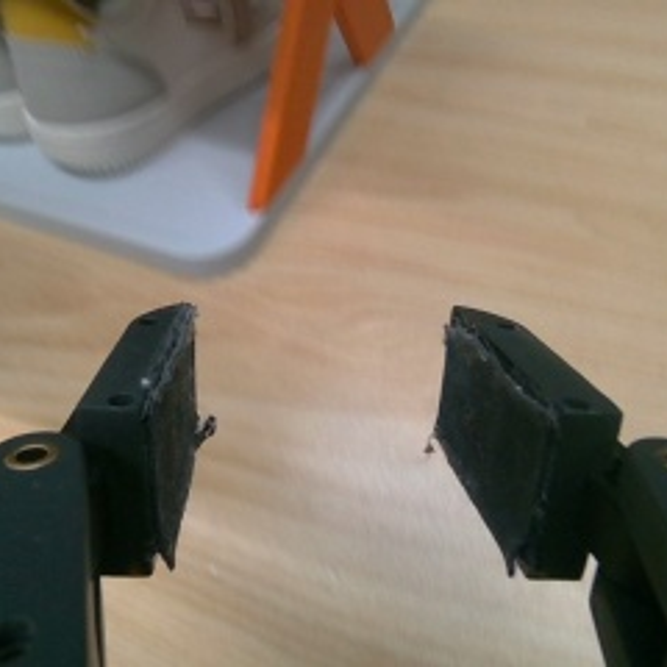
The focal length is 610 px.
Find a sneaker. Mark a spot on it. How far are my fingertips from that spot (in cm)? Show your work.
Where the fingertips would meet: pixel (319, 368), depth ≈ 11.2 cm
Sneaker: pixel (126, 65), depth ≈ 22.8 cm
Forward = object depth - fingertip depth = 22.8 - 11.2 = 11.6 cm
Right of the fingertips ≈ -6.4 cm
Down from the fingertips ≈ -10.8 cm
Total distance = √(forward² + right² + down²) = √(11.6² + (-6.4)² + (-10.8)²) = 17.1 cm
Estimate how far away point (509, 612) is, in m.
0.149
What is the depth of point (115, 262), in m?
0.237
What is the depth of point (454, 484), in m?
0.170
